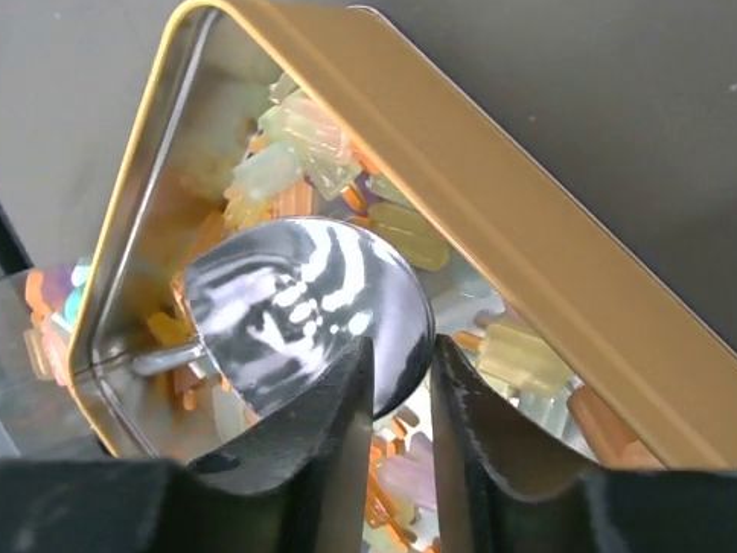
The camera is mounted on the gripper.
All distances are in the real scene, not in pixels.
distance from pixel (160, 160) to pixel (463, 322) is roughly 0.111 metres
distance from pixel (424, 428) to pixel (347, 72) is roughly 0.126 metres
distance from pixel (369, 323) to pixel (140, 46) is roughly 0.168 metres
Between pixel (352, 72) and pixel (160, 160), the one lying at greater depth is pixel (160, 160).
In this image, the depth of pixel (463, 322) is roughly 0.182 metres.
The depth of pixel (140, 46) minus the depth of pixel (347, 72) comes out to 0.118 metres.
From the lens, pixel (424, 428) is about 0.208 metres away.
